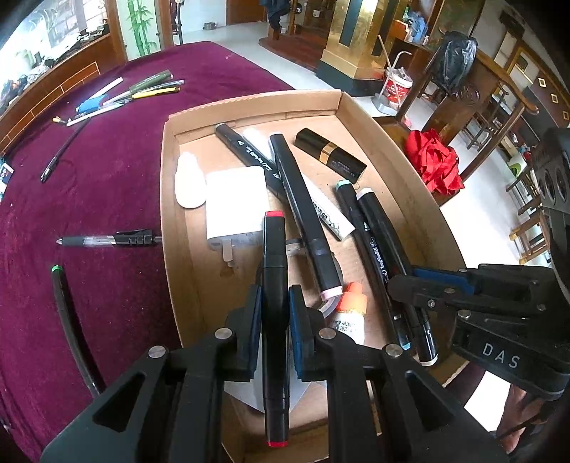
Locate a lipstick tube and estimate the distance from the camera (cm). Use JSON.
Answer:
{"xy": [330, 153], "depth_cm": 19.0}

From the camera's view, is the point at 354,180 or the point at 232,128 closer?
the point at 354,180

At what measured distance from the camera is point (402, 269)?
13.4 centimetres

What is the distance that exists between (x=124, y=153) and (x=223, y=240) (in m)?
0.193

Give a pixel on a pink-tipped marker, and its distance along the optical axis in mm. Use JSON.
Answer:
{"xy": [303, 210], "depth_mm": 147}

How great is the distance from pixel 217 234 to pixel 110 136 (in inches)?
9.97

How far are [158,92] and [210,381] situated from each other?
15.25 inches

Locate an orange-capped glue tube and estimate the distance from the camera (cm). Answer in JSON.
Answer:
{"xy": [351, 310], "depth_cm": 12.8}

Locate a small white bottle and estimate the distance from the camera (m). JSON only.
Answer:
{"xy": [189, 182], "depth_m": 0.165}

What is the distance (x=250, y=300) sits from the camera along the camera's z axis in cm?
10.3

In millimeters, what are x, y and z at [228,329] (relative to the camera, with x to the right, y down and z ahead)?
(-18, 38, 81)

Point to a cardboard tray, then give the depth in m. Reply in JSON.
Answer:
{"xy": [167, 199], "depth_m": 0.152}

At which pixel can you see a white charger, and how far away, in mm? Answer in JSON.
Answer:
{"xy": [235, 203], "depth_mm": 153}

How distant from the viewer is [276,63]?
6.122 ft

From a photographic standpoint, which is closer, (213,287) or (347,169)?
(213,287)

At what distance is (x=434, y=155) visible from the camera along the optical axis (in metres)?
0.569

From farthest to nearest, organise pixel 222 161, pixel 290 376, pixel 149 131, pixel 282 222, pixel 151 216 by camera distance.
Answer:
pixel 149 131, pixel 222 161, pixel 151 216, pixel 282 222, pixel 290 376

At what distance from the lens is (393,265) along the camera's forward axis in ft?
0.458

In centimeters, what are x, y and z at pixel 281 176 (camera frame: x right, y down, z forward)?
(0.6, -4.5, 16.7)

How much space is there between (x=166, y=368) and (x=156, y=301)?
10.4 cm

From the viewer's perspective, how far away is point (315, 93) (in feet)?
0.684

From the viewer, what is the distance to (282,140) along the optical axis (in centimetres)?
18.0

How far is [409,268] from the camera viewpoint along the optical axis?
13.5 centimetres
